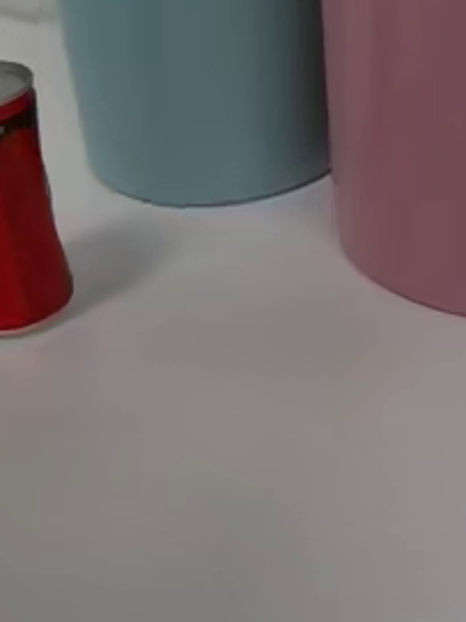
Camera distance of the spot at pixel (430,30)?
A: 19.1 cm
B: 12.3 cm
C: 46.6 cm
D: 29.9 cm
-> D
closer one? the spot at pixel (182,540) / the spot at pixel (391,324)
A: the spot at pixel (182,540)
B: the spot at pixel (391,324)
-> A
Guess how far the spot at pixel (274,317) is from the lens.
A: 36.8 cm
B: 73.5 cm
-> A
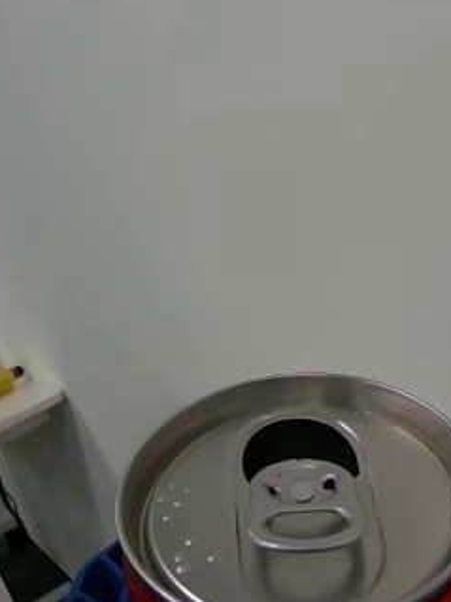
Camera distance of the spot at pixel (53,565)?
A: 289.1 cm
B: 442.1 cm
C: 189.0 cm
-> A
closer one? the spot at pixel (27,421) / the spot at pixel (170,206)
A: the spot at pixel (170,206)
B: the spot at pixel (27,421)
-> A
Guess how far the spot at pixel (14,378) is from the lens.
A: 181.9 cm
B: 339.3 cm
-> A
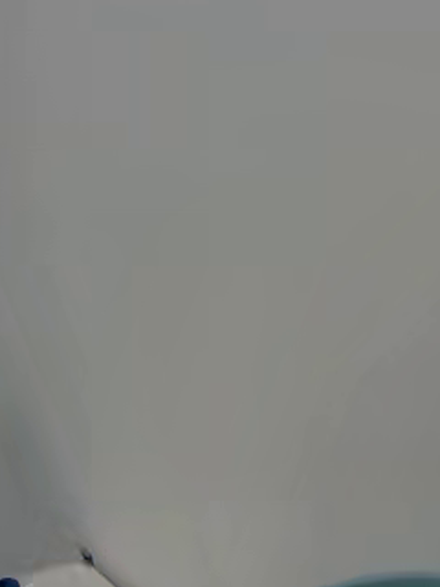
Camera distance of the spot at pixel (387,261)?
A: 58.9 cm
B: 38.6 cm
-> B
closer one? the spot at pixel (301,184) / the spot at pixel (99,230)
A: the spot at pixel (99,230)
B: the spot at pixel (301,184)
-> B
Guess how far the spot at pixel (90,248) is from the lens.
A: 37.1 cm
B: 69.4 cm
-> B
